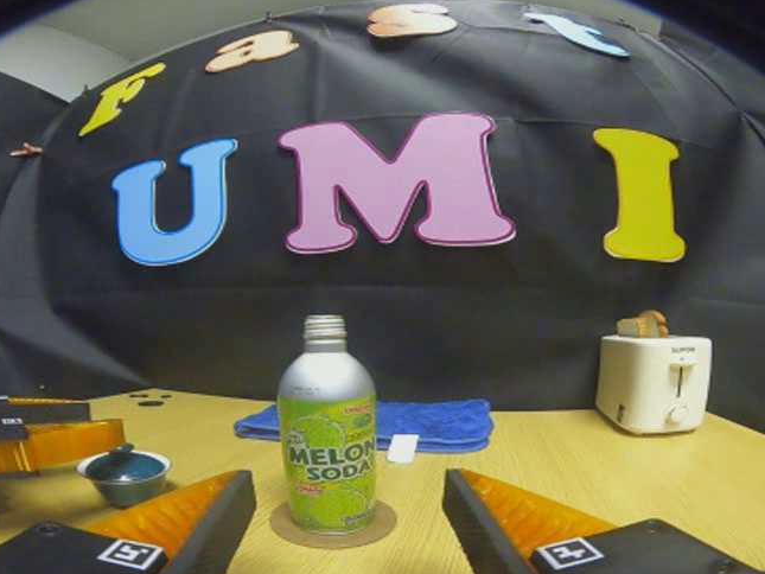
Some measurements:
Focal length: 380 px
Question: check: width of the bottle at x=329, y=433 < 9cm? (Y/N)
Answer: Y

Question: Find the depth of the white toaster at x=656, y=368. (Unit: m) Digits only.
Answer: 0.332

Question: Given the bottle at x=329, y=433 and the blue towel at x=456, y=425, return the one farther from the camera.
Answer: blue towel

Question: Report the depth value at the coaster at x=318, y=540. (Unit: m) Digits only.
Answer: 0.230

